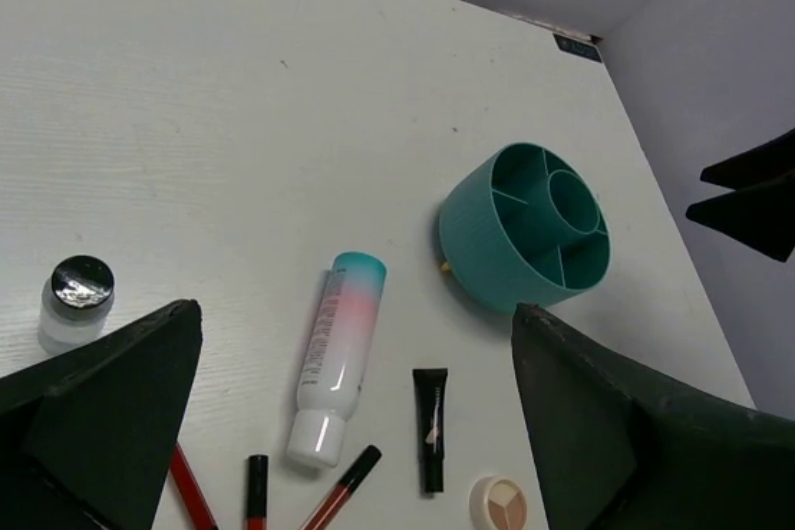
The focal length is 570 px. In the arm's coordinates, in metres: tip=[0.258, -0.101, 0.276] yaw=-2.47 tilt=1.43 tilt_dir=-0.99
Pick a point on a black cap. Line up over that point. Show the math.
Black cap: pixel (366, 460)
Spot straight below the gripper: (143, 459)
Error right in the picture ≈ 0.153 m
Error up in the picture ≈ 0.013 m
Picture right, in the arm's axes = (cos(yaw), sin(yaw)) = (cos(-2.47), sin(-2.47)) = (-0.783, -0.622)
Picture up, in the arm's axes = (-sin(yaw), cos(yaw)) = (0.622, -0.783)
Move = error right × picture right + error up × picture up = 0.153 × (-0.783, -0.622) + 0.013 × (0.622, -0.783) = (-0.112, -0.105) m
New position = tip + move = (0.258, -0.101) + (-0.112, -0.105) = (0.146, -0.206) m
Distance to move = √((-0.112)² + (-0.105)²) = 0.154 m
Already lined up (within 0.02 m)? 0.154 ≥ 0.02, so no
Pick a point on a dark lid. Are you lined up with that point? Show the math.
Dark lid: pixel (83, 279)
Spot straight below the gripper: (143, 459)
Error right in the picture ≈ -0.062 m
Error up in the picture ≈ 0.070 m
Picture right, in the arm's axes = (cos(yaw), sin(yaw)) = (cos(-2.47), sin(-2.47)) = (-0.783, -0.622)
Picture up, in the arm's axes = (-sin(yaw), cos(yaw)) = (0.622, -0.783)
Move = error right × picture right + error up × picture up = -0.062 × (-0.783, -0.622) + 0.070 × (0.622, -0.783) = (0.092, -0.016) m
New position = tip + move = (0.258, -0.101) + (0.092, -0.016) = (0.350, -0.117) m
Distance to move = √(0.092² + (-0.016)²) = 0.093 m
Lined up (within 0.02 m)? 0.093 ≥ 0.02, so no
